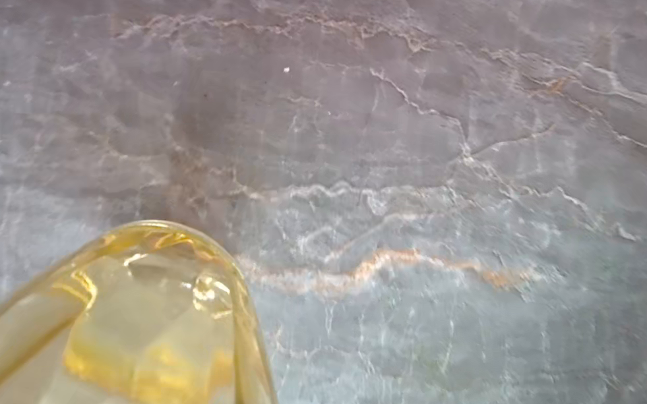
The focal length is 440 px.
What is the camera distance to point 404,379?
8.22 inches

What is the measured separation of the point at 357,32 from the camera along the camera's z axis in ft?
0.664

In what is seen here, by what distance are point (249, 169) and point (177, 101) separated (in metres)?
0.042

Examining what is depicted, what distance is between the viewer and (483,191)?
215 mm

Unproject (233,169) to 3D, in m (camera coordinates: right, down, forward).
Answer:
(-0.040, -0.014, 0.193)

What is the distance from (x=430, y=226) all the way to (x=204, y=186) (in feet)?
0.339

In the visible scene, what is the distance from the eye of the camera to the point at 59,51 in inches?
7.01

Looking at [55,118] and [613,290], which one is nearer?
[55,118]

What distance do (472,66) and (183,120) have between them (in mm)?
134

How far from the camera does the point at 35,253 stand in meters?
0.178

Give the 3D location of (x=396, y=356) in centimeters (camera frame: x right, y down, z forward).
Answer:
(3.2, 6.5, 20.8)

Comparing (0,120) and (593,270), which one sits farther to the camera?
(593,270)

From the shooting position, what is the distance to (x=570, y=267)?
22.3cm

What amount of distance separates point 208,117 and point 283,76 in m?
0.038

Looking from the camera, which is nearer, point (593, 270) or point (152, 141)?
point (152, 141)

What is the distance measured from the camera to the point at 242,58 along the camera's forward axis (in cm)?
19.3

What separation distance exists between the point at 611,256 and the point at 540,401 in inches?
2.86

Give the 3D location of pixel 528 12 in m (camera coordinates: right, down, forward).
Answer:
(0.095, -0.084, 0.218)

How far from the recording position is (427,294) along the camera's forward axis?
0.690 feet

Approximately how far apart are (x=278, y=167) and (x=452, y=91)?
0.087m

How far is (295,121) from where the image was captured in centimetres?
19.8
